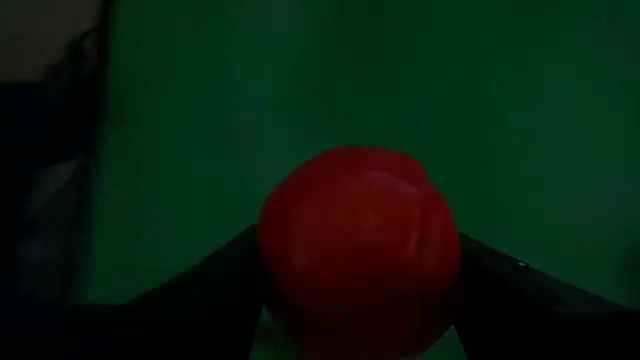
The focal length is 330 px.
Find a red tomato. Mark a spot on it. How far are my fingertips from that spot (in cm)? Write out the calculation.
Where the fingertips would meet: pixel (353, 236), depth ≈ 10.9 cm
Red tomato: pixel (358, 234), depth ≈ 7.7 cm
Forward = object depth − fingertip depth = 7.7 − 10.9 = -3.2 cm
Right of the fingertips ≈ -0.2 cm
Down from the fingertips ≈ -0.6 cm
Distance = √(forward² + right² + down²) = √((-3.2)² + (-0.2)² + (-0.6)²) = 3.3 cm
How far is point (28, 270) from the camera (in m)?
0.28
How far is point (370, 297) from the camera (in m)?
0.08
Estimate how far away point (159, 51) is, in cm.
35.7
